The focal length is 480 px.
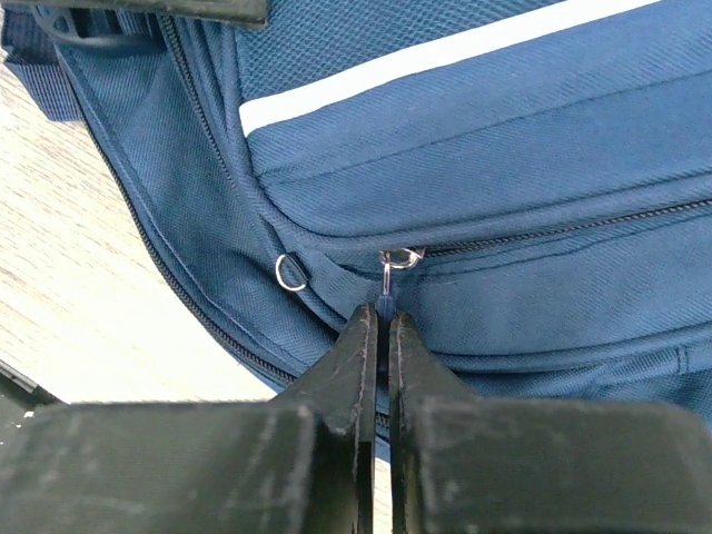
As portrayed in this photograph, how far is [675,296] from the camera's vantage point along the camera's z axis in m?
0.13

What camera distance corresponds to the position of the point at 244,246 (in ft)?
0.56

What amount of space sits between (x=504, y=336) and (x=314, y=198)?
7.0 centimetres

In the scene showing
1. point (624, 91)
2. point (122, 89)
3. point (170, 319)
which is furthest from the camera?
point (170, 319)

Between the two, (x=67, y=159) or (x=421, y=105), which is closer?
(x=421, y=105)

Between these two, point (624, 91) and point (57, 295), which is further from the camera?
point (57, 295)

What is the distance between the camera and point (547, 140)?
0.412 feet

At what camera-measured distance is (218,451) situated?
0.109 ft

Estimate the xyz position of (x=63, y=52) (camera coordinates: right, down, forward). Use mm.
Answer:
(-95, -70, 165)

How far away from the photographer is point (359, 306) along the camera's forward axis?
14.4 centimetres

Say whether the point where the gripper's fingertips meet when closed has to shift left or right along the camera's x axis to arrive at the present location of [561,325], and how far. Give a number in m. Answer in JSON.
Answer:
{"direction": "right", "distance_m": 0.052}

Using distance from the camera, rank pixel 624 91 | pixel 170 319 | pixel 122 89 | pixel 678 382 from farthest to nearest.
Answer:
pixel 170 319 > pixel 122 89 > pixel 678 382 > pixel 624 91

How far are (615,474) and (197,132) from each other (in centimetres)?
17.0

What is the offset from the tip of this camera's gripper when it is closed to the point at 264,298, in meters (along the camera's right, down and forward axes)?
(-0.040, -0.007, 0.015)

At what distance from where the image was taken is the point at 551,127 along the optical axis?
0.12m

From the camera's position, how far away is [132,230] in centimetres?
24.1

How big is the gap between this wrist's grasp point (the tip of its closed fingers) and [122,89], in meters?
0.12

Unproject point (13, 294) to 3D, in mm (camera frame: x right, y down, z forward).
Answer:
(-166, 13, 246)

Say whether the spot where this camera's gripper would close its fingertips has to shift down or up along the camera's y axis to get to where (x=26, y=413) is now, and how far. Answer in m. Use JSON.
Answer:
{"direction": "down", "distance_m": 0.053}

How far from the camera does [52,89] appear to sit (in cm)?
18.9

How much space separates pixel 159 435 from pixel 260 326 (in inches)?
5.17

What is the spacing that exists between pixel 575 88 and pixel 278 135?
0.08m

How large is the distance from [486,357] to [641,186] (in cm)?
6.6

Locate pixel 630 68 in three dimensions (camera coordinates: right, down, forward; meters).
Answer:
(0.071, -0.051, 0.118)

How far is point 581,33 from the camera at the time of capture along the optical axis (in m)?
0.12

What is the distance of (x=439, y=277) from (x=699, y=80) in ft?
0.28

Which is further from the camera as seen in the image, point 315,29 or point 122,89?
point 122,89
